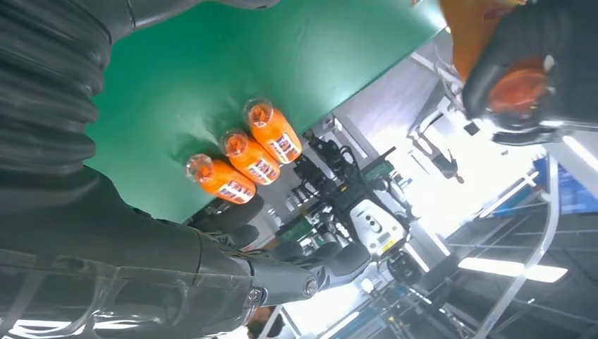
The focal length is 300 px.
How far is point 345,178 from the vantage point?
203.0cm

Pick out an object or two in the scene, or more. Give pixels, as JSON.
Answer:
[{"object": "bottle", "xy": [518, 80]}]
